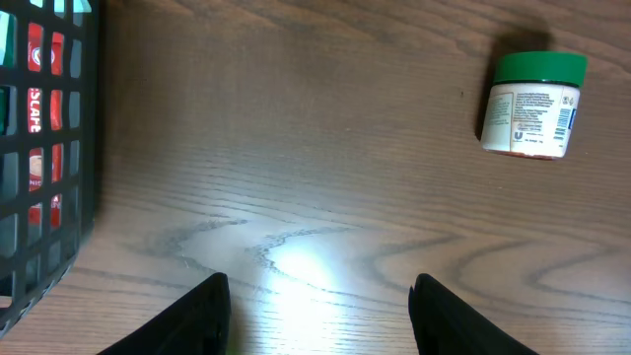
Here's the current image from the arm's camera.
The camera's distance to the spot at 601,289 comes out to 36.7cm.
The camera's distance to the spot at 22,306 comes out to 20.2cm.
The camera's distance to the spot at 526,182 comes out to 33.4cm.
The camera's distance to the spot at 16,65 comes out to 17.0cm.
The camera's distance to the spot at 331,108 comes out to 30.2cm.
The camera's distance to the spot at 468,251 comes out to 34.3cm.
